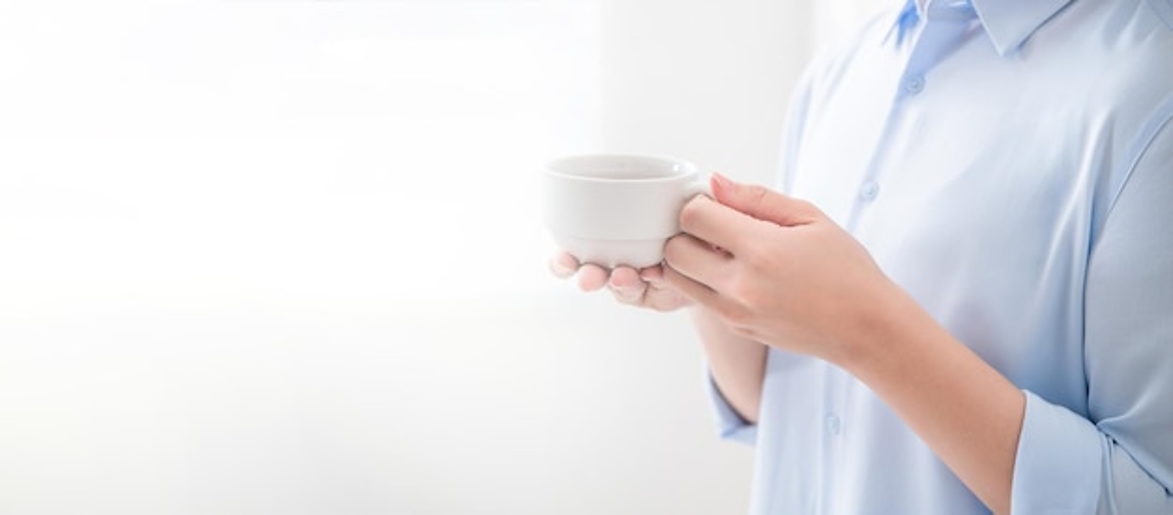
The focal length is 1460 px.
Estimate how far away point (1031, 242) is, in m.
0.864
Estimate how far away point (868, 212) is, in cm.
96.7
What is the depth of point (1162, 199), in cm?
80.2
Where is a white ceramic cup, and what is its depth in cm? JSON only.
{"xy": [617, 205], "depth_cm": 86.9}
